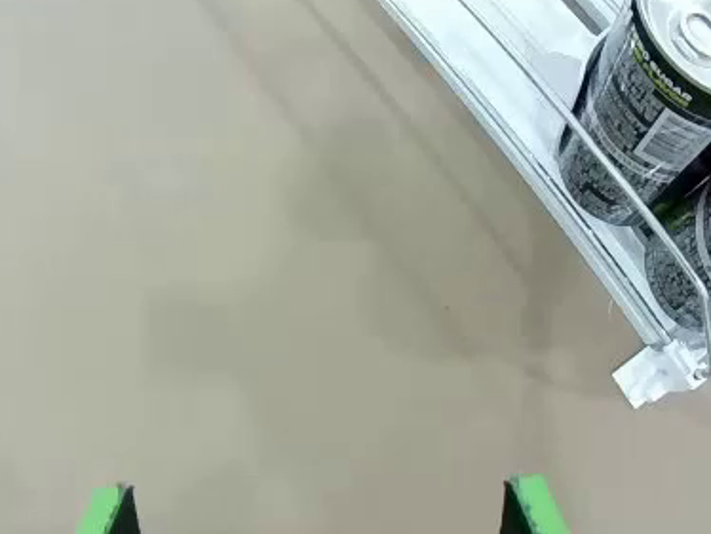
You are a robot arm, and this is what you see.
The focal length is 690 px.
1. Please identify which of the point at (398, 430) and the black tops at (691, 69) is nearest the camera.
black tops at (691, 69)
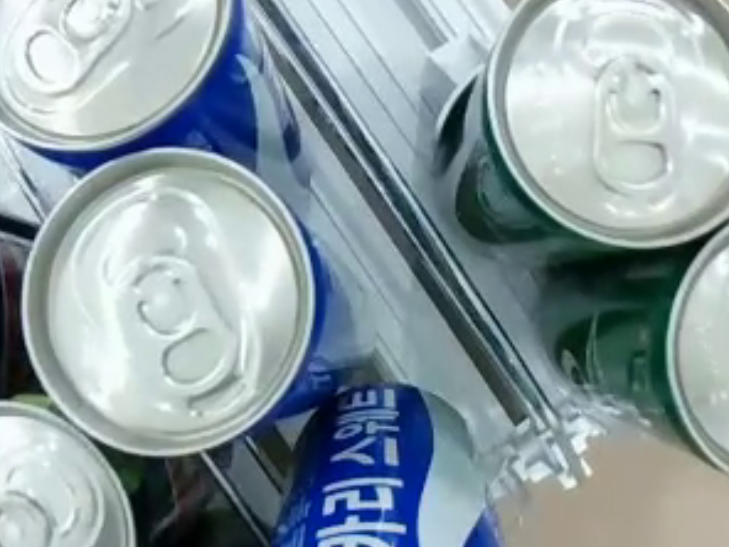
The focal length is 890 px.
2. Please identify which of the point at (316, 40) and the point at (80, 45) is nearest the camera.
point at (80, 45)
